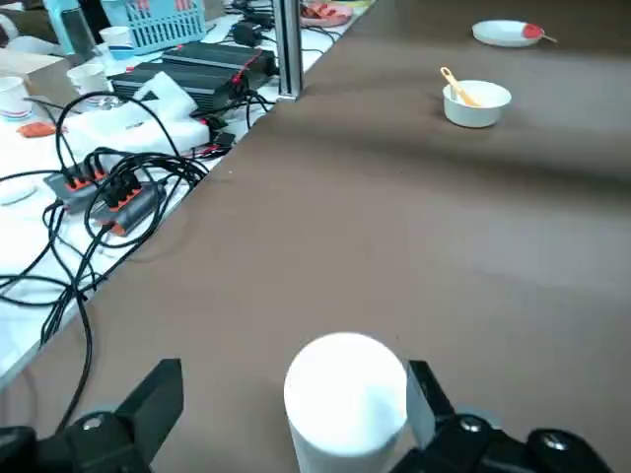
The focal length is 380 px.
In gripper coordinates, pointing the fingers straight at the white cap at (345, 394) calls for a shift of 2.1 centimeters to the right and 2.1 centimeters down.
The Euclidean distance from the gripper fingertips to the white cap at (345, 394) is 3.4 centimeters.
